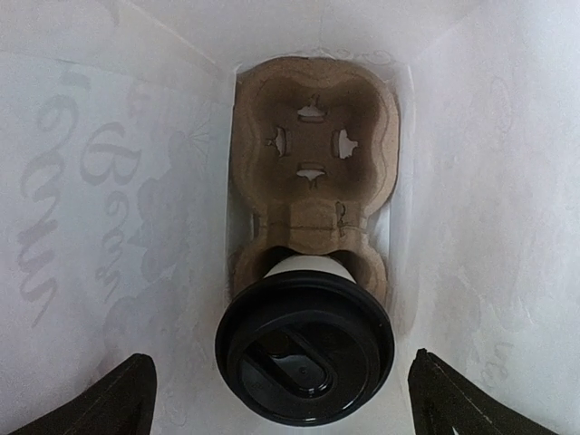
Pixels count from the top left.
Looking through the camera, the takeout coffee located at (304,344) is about 126 millimetres away.
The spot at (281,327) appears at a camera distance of 127 millimetres.
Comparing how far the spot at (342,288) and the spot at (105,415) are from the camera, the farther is the spot at (342,288).
